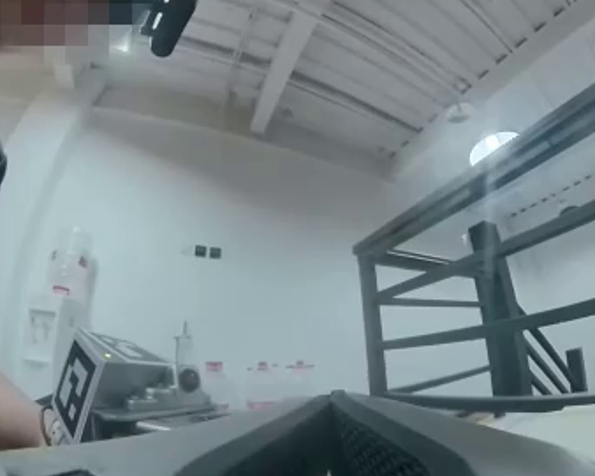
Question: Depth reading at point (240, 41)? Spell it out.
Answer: two hundred twenty-seven centimetres

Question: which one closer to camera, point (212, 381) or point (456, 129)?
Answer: point (212, 381)

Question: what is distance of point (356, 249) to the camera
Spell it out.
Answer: one hundred thirteen centimetres

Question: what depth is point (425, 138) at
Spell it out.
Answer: three hundred fifteen centimetres

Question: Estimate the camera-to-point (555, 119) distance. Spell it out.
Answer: forty-two centimetres

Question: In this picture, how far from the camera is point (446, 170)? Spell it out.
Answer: three hundred forty-eight centimetres

